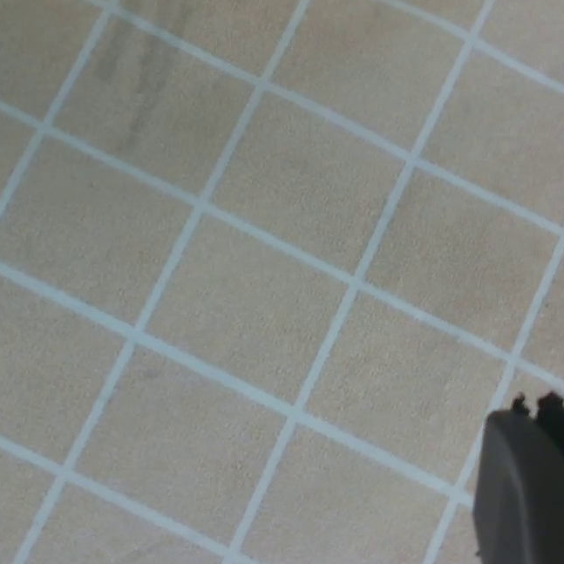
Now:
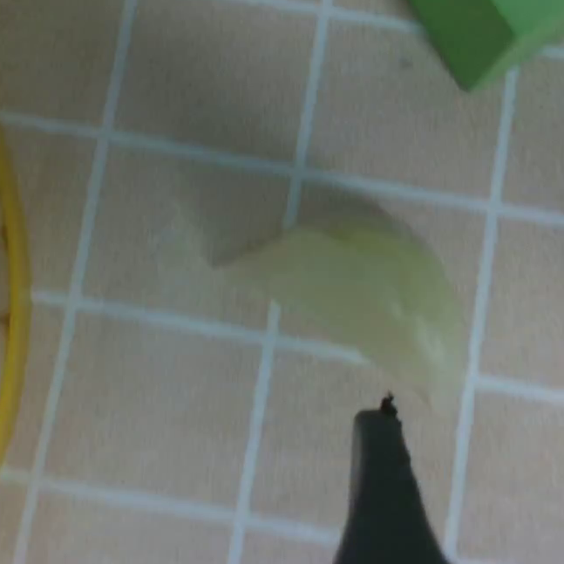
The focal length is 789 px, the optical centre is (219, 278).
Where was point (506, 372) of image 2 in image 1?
out of view
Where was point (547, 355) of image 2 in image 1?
out of view
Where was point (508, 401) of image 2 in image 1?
out of view
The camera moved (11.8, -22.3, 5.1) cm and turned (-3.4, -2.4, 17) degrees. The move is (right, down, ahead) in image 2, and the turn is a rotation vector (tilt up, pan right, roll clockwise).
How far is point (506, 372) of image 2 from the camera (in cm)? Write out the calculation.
Same point in image 1: out of view, so can't triangulate
Depth by eye ≈ 18.7 cm
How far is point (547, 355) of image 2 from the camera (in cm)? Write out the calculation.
Same point in image 1: out of view, so can't triangulate
Depth by eye ≈ 18.7 cm
